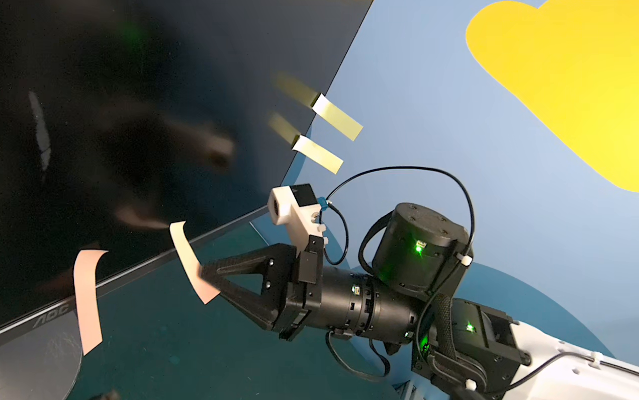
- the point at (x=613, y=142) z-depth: 54 centimetres
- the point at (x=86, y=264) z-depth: 22 centimetres
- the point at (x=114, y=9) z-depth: 14 centimetres
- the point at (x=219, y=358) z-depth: 49 centimetres
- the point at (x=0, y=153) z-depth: 13 centimetres
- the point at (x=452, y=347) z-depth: 28 centimetres
